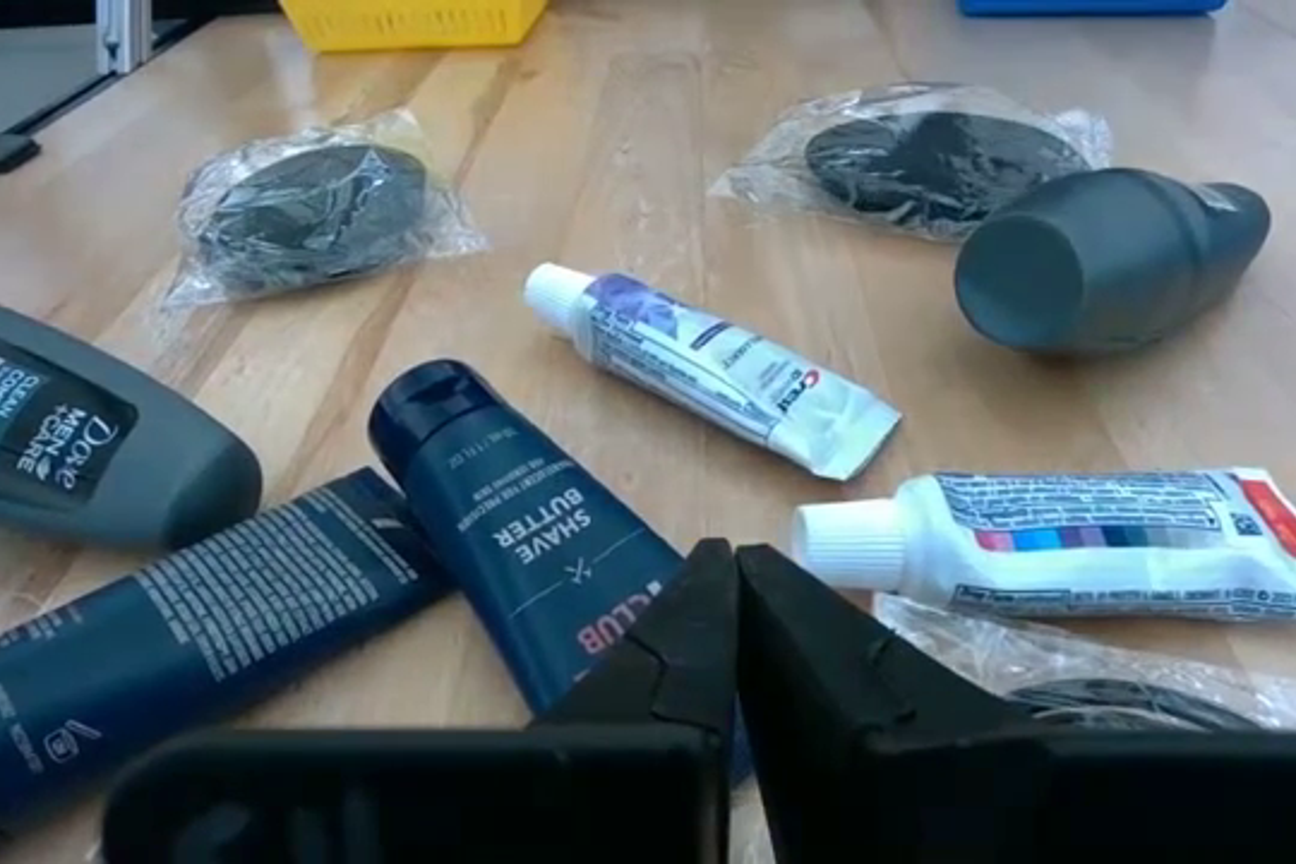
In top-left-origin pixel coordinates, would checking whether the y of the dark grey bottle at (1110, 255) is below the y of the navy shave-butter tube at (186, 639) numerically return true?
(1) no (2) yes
2
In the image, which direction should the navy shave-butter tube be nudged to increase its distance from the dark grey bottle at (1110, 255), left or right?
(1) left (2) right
1
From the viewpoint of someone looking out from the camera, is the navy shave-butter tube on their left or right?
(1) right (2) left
2
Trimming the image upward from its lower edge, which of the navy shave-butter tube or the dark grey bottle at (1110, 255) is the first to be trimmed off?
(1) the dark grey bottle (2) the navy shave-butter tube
2
